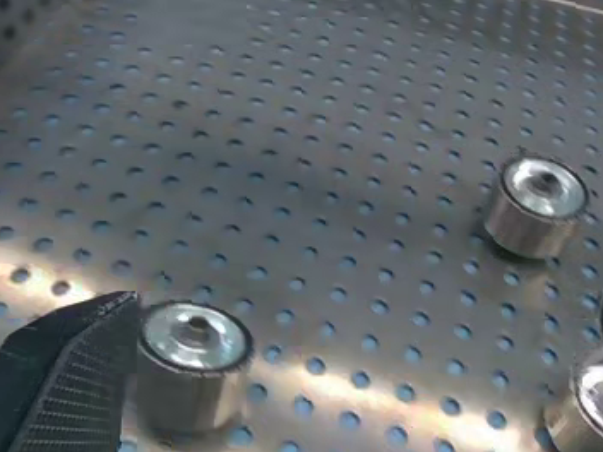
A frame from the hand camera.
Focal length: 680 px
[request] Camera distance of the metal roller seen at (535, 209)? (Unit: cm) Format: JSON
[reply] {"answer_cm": 26.8}
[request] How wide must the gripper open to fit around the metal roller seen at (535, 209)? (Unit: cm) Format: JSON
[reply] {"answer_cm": 3.6}
